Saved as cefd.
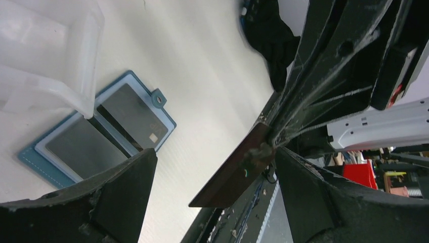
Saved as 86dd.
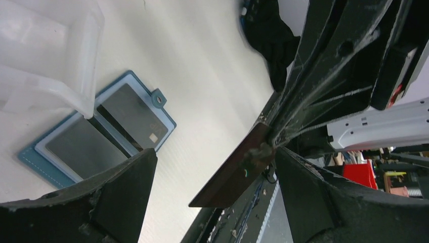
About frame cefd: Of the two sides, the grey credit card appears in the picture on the left.
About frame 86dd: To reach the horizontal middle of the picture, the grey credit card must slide right.
